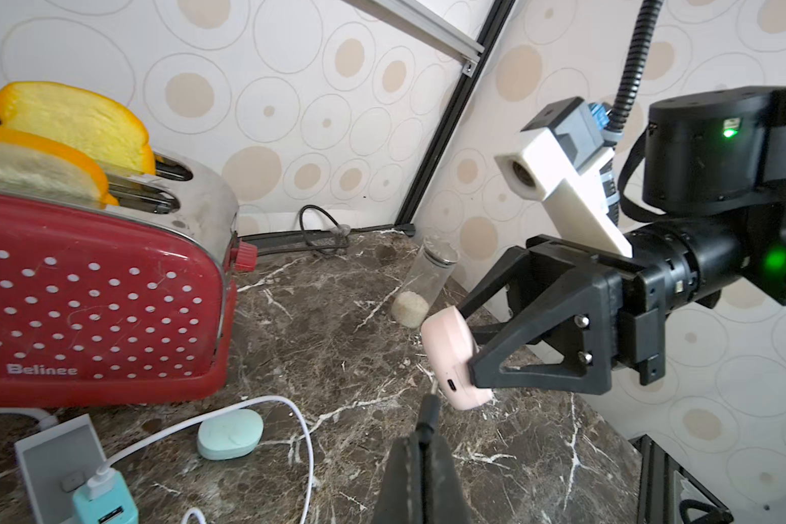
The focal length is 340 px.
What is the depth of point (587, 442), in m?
0.606
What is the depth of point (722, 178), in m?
0.194
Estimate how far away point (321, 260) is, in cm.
66.4
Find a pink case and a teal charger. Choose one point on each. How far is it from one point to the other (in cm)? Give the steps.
Pink case: at (447, 336), depth ≈ 19.0 cm
Teal charger: at (106, 517), depth ≈ 22.5 cm
Difference in the image plane ≈ 25.3 cm
Depth difference = 22.5 − 19.0 = 3.5 cm
Distance = √(difference in the image plane² + depth difference²) = √(25.3² + 3.5²) = 25.5 cm
